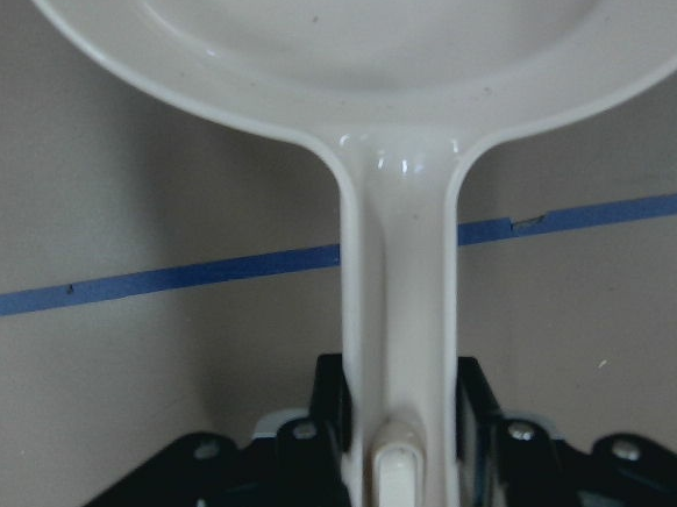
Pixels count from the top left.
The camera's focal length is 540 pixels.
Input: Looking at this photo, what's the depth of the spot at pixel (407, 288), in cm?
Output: 15 cm.
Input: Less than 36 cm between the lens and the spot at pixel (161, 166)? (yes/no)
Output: Yes.
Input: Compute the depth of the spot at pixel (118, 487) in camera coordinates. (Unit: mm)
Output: 93 mm.
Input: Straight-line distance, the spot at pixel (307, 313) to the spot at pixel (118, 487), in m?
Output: 0.15 m.
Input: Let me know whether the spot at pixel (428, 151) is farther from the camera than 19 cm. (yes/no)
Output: No.
